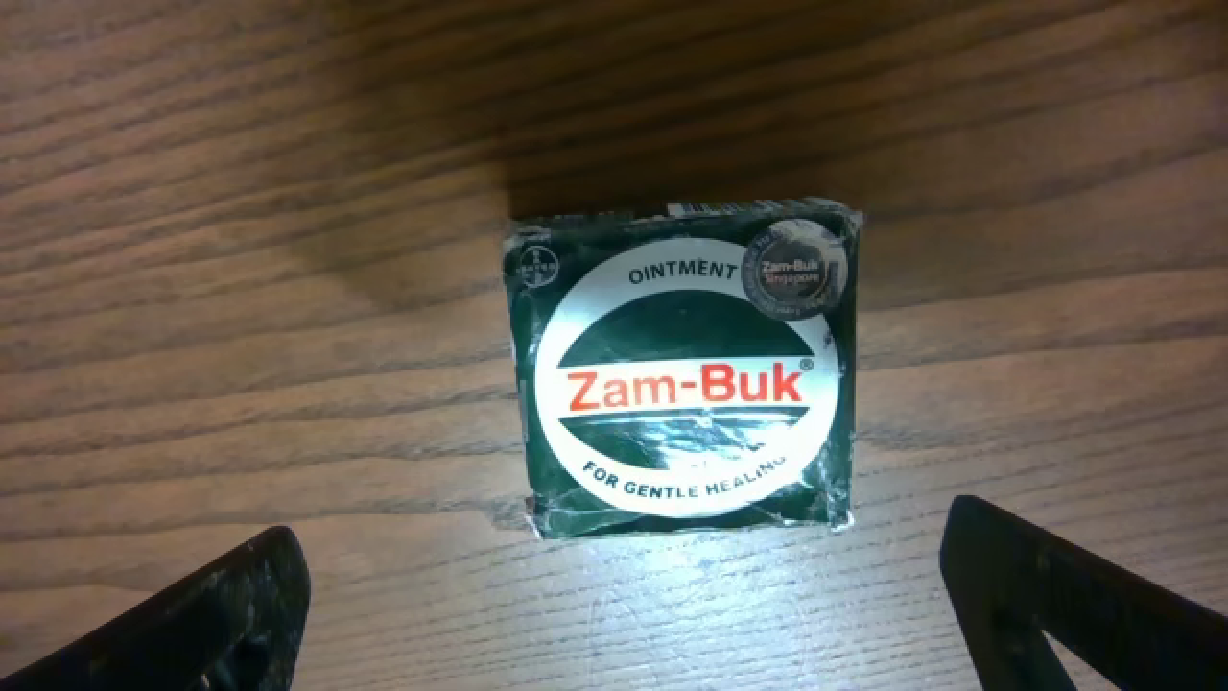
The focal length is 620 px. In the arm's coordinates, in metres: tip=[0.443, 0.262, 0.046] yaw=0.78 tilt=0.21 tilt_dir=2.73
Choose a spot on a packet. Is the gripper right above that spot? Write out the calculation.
Packet: at (684, 300)
Where the gripper would land: (618, 490)
Gap right in the image ≈ 0.011 m
Gap up in the image ≈ 0.038 m
Image right, in the arm's axes = (cos(yaw), sin(yaw)) = (cos(0.78), sin(0.78)) = (0.711, 0.703)
Image up, in the arm's axes = (-sin(yaw), cos(yaw)) = (-0.703, 0.711)
Move = gap right × image right + gap up × image up = 0.011 × (0.711, 0.703) + 0.038 × (-0.703, 0.711) = (-0.019, 0.035) m
New position = tip + move = (0.443, 0.262) + (-0.019, 0.035) = (0.424, 0.297) m
Distance to move = √((-0.019)² + 0.035²) = 0.040 m
Lined up (within 0.02 m)? 0.040 ≥ 0.02, so no
